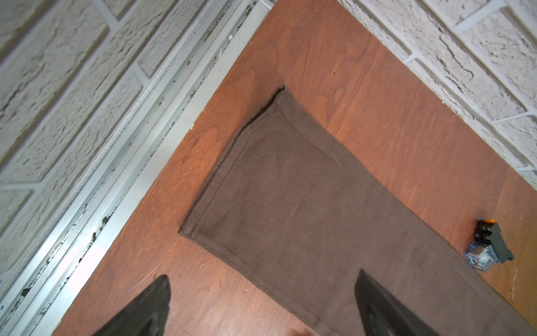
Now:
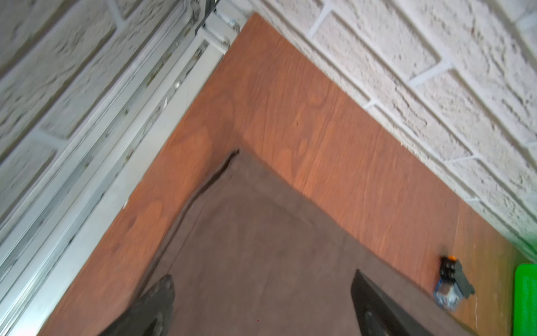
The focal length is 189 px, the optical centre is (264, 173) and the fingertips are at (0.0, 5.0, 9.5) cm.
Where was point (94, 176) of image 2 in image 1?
[166, 110]
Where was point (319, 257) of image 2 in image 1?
[348, 195]
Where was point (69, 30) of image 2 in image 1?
out of view
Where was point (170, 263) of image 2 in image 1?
[223, 175]
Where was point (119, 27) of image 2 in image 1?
out of view
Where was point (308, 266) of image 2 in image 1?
[336, 201]
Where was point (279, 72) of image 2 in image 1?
[320, 24]
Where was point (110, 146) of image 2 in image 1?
[177, 88]
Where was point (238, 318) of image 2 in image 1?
[274, 229]
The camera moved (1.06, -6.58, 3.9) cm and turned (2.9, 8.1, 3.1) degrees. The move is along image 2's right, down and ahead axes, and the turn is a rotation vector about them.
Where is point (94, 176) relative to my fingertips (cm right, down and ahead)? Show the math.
Match in image 1: (166, 110)
Lens distortion: small, but non-square pixels can throw off triangulation
Estimated depth ≈ 20.7 cm
Right of the camera = (x − centre x) × depth / focal length = (94 − 264) × 20.7 / 189 = -18.6 cm
Down from the camera = (y − centre y) × depth / focal length = (176 − 173) × 20.7 / 189 = 0.3 cm
From the fingertips = (right, down, depth) − fingertips = (-18.6, 0.3, 20.7) − (0.0, 5.0, 9.5) = (-18.6, -4.7, 11.2) cm
Would the fingertips close on that exact spot? no
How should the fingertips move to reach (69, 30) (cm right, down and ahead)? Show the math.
Match in image 1: out of view, so can't triangulate
Estimated depth ≈ 14.4 cm
Right of the camera ≈ -14.9 cm
Down from the camera ≈ -10.2 cm
From the fingertips = (right, down, depth) − fingertips = (-14.9, -10.2, 14.4) − (0.0, 5.0, 9.5) = (-14.9, -15.2, 4.9) cm
Would the fingertips close on that exact spot? no
